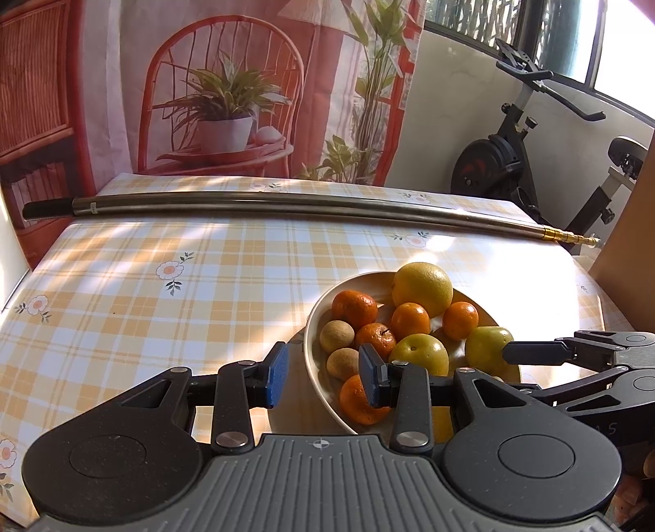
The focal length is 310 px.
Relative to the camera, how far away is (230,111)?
0.600 m

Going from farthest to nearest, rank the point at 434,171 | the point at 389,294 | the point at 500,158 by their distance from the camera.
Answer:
the point at 434,171, the point at 500,158, the point at 389,294

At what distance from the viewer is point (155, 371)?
21.0 centimetres

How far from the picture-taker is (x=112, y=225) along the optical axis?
35.0cm

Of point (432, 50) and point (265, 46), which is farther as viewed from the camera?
point (432, 50)

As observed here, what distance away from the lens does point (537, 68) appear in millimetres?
895

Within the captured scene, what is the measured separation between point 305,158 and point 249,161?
204 mm

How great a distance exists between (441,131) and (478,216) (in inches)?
46.66

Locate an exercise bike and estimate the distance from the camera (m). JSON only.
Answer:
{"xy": [524, 156], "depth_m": 0.983}

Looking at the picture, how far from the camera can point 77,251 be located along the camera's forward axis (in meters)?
0.297

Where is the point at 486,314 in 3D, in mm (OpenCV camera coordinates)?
(168, 38, 278)

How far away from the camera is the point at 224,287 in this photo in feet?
0.970

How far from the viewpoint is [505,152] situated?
1068 millimetres

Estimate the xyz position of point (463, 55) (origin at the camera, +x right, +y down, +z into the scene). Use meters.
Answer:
(0.719, -1.124, 1.127)

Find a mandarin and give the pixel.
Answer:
(360, 403)

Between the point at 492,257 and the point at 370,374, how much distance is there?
39.6 centimetres

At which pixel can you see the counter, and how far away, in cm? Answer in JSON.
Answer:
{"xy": [164, 311], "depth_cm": 25.8}

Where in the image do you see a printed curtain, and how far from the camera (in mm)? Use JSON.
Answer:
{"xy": [246, 82], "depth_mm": 579}

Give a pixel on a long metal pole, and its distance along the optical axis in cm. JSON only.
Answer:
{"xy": [287, 205], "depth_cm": 41.0}

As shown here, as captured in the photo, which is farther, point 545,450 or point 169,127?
point 169,127

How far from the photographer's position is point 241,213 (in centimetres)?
40.9

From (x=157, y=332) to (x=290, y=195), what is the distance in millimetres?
256
